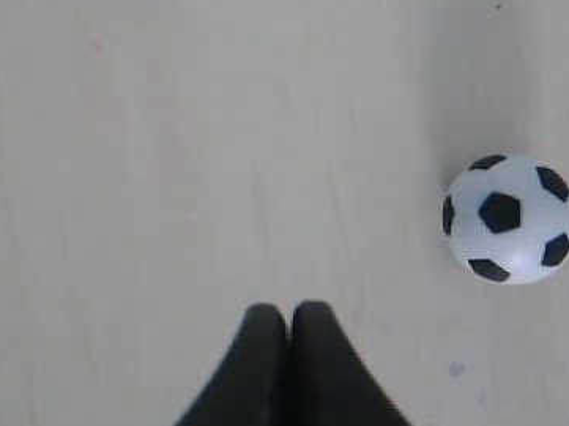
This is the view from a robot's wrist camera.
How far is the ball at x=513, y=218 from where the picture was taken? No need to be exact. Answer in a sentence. Looking through the camera, the ball at x=513, y=218 is about 20 centimeters away.
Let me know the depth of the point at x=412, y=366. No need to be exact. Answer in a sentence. From the look of it, the point at x=412, y=366 is 23 centimeters from the camera.
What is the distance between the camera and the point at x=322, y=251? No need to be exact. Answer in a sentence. From the lens, the point at x=322, y=251 is about 23 centimeters away.
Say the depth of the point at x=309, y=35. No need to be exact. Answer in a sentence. Seen from the camera, the point at x=309, y=35 lies at a depth of 22 centimeters.
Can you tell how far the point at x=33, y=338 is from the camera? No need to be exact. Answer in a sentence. Relative to the camera, the point at x=33, y=338 sits at a depth of 22 centimeters.
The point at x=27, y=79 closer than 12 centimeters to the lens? nope
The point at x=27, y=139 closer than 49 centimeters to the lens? yep
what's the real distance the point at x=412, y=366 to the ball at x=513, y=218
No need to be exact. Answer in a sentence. distance from the point at x=412, y=366 to the ball at x=513, y=218 is roughly 6 centimeters
